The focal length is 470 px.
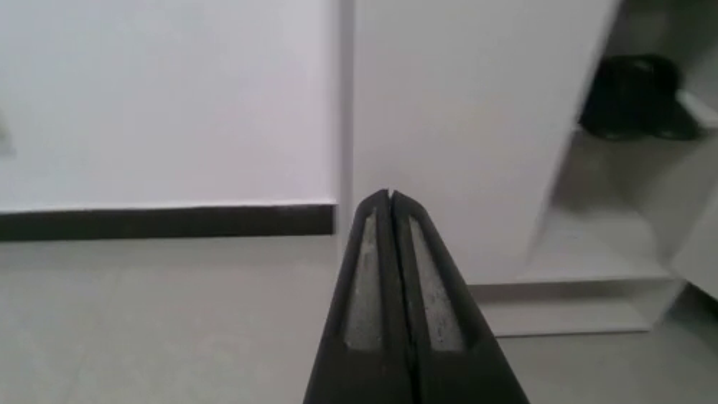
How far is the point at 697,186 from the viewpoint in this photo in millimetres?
540

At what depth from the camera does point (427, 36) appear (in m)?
0.37

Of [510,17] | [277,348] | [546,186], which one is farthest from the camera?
[277,348]

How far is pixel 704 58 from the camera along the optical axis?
53.8 centimetres

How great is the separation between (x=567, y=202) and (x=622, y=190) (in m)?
0.09

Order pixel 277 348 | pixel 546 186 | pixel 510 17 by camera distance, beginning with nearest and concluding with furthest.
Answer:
pixel 510 17 < pixel 546 186 < pixel 277 348

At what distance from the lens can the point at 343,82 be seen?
39.1 centimetres

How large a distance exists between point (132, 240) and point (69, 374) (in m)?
0.23

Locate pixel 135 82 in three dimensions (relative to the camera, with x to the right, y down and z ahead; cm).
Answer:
(-29.2, -15.5, 60.6)

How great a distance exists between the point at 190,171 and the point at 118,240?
0.18 m

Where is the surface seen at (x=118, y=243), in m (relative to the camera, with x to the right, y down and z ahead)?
(-0.389, 0.068, 0.735)

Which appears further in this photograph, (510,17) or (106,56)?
(106,56)

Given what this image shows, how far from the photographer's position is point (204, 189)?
708 millimetres

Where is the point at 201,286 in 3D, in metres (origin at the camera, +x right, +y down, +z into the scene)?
(-0.236, 0.127, 0.681)

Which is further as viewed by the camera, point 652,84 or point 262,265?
point 262,265

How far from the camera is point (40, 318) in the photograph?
0.63 metres

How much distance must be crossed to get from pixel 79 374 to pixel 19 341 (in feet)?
0.36

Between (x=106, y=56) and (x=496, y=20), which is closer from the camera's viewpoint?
(x=496, y=20)

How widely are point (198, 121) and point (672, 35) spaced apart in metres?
0.62

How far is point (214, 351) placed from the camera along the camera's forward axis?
603 mm

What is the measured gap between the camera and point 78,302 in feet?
2.13

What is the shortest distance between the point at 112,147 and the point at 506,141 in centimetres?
53.3

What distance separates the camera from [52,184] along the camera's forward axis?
679mm
